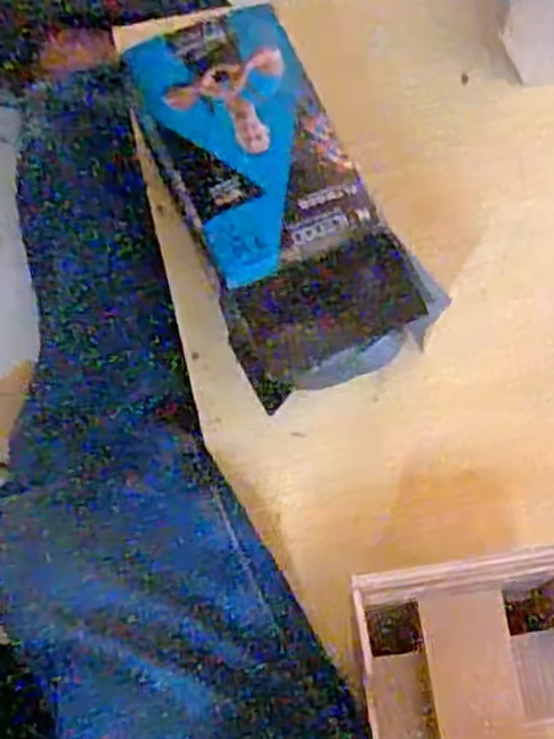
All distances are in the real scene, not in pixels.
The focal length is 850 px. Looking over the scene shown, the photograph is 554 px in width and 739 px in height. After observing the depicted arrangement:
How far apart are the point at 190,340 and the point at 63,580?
154 mm

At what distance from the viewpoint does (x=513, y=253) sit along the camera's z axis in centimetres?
52.1

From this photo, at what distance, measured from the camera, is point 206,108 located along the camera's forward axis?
18.56 inches

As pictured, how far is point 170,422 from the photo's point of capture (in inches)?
19.69

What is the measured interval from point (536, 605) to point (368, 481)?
124 millimetres

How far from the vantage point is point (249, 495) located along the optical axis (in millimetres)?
474

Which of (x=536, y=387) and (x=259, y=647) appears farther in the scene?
(x=536, y=387)

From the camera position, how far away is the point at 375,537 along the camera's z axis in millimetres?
469

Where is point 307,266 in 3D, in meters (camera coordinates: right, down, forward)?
(0.017, -0.053, 0.446)

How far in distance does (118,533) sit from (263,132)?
0.761ft

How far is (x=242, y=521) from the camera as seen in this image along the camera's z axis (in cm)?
46.5

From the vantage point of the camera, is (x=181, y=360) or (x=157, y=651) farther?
(x=181, y=360)

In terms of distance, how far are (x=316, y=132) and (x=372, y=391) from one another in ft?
0.485

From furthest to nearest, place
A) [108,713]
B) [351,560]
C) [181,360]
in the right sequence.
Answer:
[181,360] → [351,560] → [108,713]

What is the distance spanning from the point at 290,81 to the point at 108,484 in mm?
248

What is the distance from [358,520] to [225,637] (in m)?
0.097

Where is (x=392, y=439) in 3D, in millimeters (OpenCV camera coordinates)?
(68, 41, 487)

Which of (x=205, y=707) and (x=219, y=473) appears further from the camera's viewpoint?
(x=219, y=473)

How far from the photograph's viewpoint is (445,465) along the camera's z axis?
481mm

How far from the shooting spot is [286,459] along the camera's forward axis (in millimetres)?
483

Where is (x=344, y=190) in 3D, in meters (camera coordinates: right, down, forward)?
(0.037, -0.095, 0.459)

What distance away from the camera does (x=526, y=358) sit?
0.497 m

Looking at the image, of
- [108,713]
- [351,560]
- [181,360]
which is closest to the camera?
[108,713]
